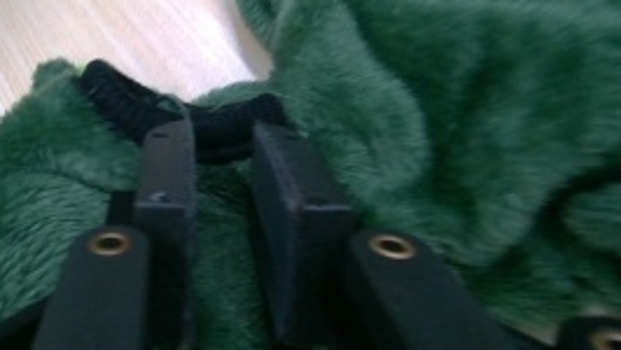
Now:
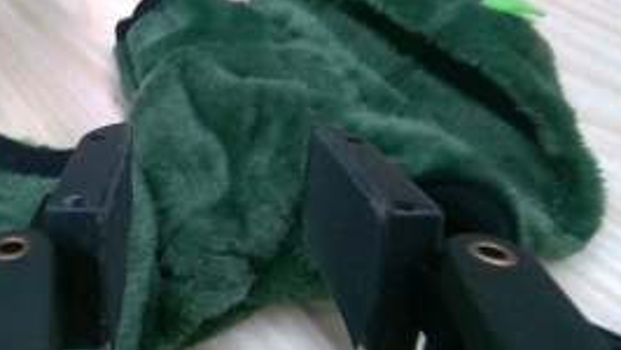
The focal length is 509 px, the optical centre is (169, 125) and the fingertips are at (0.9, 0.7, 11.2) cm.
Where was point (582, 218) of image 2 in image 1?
out of view
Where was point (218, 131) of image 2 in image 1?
[407, 77]
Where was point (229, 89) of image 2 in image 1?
[432, 15]
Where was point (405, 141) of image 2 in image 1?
out of view
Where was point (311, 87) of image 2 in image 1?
[588, 13]
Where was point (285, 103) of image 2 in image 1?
[544, 37]
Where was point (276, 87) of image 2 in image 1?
[519, 12]
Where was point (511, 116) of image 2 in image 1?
out of view
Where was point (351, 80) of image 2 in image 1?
[614, 7]
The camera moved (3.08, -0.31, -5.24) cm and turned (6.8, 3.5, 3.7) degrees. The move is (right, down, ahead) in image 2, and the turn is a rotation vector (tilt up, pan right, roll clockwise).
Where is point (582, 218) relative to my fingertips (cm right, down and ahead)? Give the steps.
In image 1: out of view, so can't triangulate
Depth ≈ 16.0 cm
Right of the camera = (x - centre x) × depth / focal length = (582 - 169) × 16.0 / 509 = 13.0 cm
Down from the camera = (y - centre y) × depth / focal length = (218 - 125) × 16.0 / 509 = 2.9 cm
From the fingertips = (right, down, depth) - fingertips = (13.0, 2.9, 16.0) - (0.9, 0.7, 11.2) = (12.1, 2.2, 4.8) cm
Between the fingers? no
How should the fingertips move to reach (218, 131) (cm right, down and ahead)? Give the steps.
In image 1: (407, 77)
Lens distortion: small
With the camera's turn undone = (407, 77) rotated by (-6.8, -3.5, -3.7) degrees = (367, 124)
Shift in x = 367 - 218 = 149 px
Pixels from centre = 367 - 169 = 198 px
Depth = (focal length × move right - pixels from centre × move ahead) / shift = (509 × 3.08 - 198 × (-5.24)) / 149 = (1567.72 - (-1037.52)) / 149 = 2605.24 / 149 = 17.5 cm
Right of the camera = (x - centre x) × depth / focal length = (218 - 169) × 17.5 / 509 = 1.7 cm
Down from the camera = (y - centre y) × depth / focal length = (131 - 125) × 17.5 / 509 = 0.2 cm
From the fingertips = (right, down, depth) - fingertips = (1.7, 0.2, 17.5) - (0.9, 0.7, 11.2) = (0.8, -0.5, 6.3) cm
Between the fingers? no
